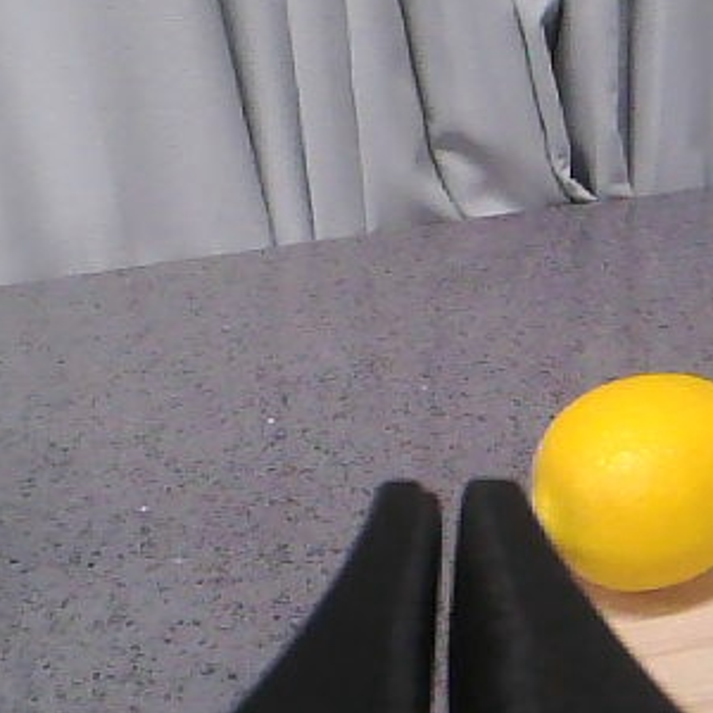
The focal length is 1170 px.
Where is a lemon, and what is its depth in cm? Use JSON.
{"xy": [657, 467], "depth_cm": 35.6}
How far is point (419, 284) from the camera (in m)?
0.653
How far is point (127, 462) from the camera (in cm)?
50.6
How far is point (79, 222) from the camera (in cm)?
68.6
